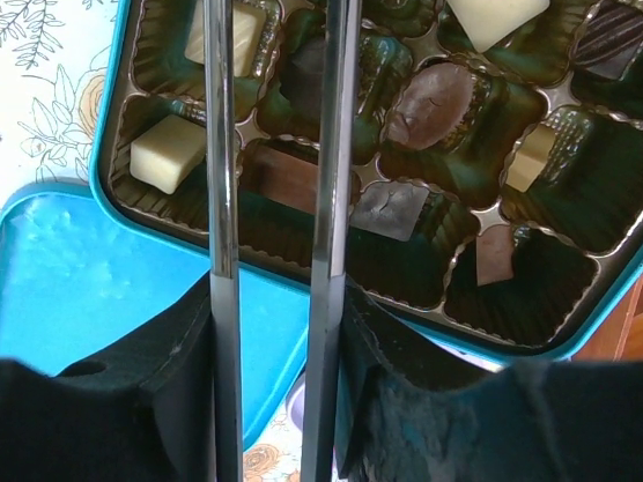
Can you tell me which is farther away, the chocolate at <427, 115> or the lid?
=> lid
Wider than 12 millimetres? I mean the chocolate at <427, 115>. (Y/N)
=> Y
The chocolate at <427, 115> length, in millimeters?
=> 35
